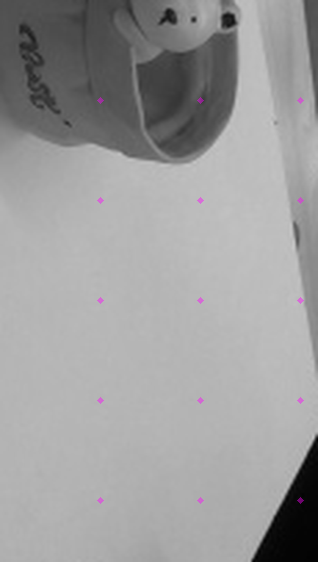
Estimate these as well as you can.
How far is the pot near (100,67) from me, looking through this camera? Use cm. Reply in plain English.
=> From where the picture was taken, the pot near (100,67) is about 19.3 cm away.
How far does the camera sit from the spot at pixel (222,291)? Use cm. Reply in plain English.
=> The distance from the camera to the spot at pixel (222,291) is 43.2 cm.
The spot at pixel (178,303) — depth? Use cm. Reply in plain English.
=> The spot at pixel (178,303) sits 39.0 cm from the camera.
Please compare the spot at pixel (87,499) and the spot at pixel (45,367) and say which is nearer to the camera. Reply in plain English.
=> For the spot at pixel (87,499) versus the spot at pixel (45,367), closer to the camera is the spot at pixel (45,367).
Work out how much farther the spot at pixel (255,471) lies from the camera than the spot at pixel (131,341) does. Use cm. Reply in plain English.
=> Subtracting the depth of the spot at pixel (131,341) from that of the spot at pixel (255,471) gives 20.0 cm.
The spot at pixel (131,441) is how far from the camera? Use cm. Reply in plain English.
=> Relative to the camera, the spot at pixel (131,441) sits at a depth of 39.1 cm.
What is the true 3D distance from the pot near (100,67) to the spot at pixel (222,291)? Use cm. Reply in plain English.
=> The distance from the pot near (100,67) to the spot at pixel (222,291) is 25.9 cm.
